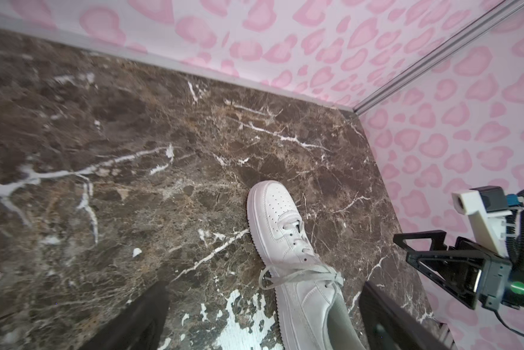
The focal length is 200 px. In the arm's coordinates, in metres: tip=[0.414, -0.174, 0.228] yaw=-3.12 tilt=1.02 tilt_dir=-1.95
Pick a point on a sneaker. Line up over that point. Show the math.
Sneaker: at (315, 326)
Spot straight below the gripper: (167, 284)
Error right in the image ≈ 0.175 m
Error up in the image ≈ -0.049 m
Image right, in the arm's axes = (cos(yaw), sin(yaw)) = (cos(-3.12), sin(-3.12)) = (-1.000, -0.022)
Image up, in the arm's axes = (-sin(yaw), cos(yaw)) = (0.022, -1.000)
Move = error right * image right + error up * image up = 0.175 * (-1.000, -0.022) + (-0.049) * (0.022, -1.000) = (-0.176, 0.045) m
Target = tip + move = (0.414, -0.174) + (-0.176, 0.045) = (0.238, -0.129) m
Length of the move = sqrt((-0.176)^2 + 0.045^2) = 0.182 m
Already lined up (within 0.02 m)? 0.182 >= 0.02, so no
